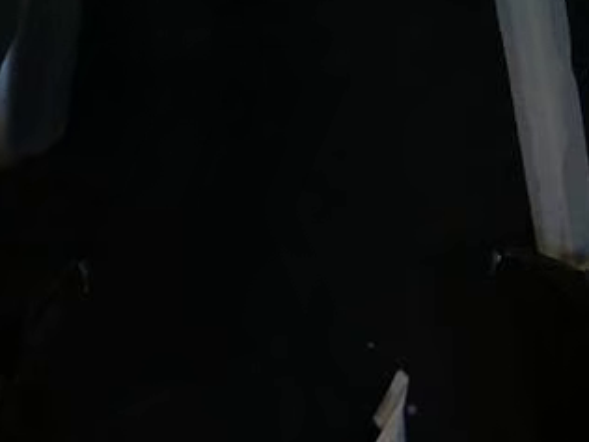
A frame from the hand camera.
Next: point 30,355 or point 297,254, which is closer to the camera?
Point 30,355.

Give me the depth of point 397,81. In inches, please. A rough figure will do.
23 in.

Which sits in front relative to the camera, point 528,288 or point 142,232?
Point 528,288.

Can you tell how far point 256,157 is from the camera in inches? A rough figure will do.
23 in.

